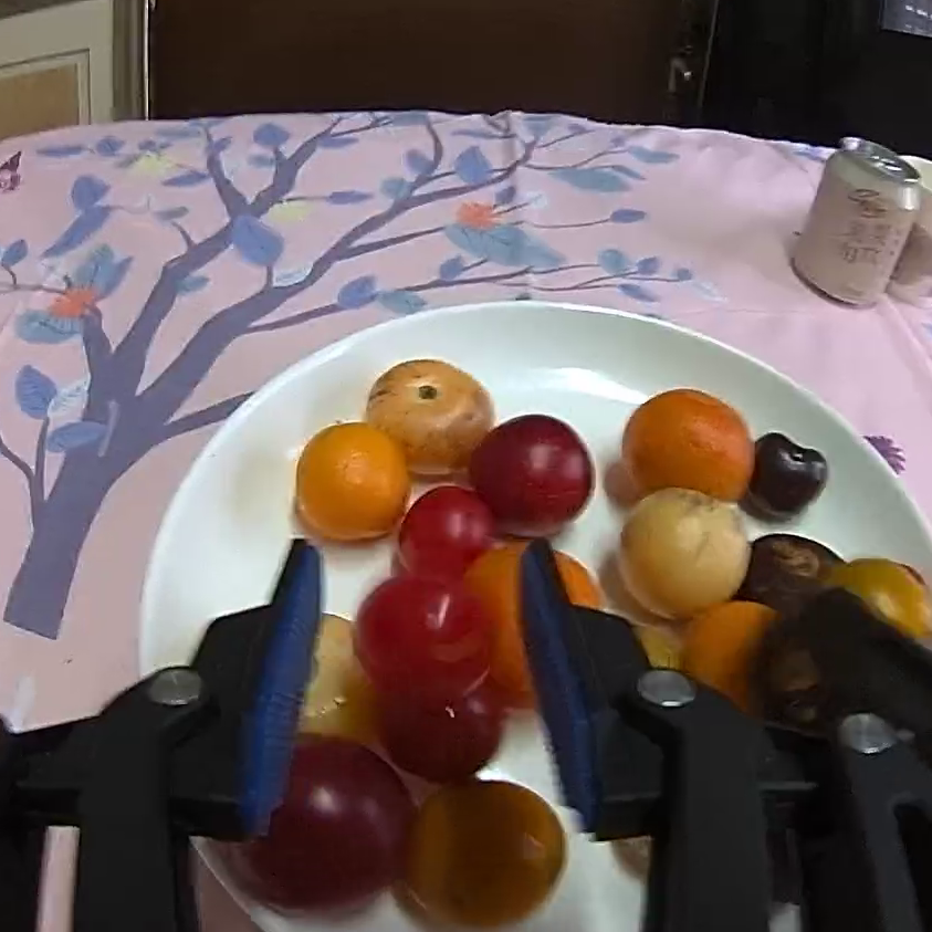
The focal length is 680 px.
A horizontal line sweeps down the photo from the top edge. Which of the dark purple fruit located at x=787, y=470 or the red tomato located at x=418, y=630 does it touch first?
the dark purple fruit
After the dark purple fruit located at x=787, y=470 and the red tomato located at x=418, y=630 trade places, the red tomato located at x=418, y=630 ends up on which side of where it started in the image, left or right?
right
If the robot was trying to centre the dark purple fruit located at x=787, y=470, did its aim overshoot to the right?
no
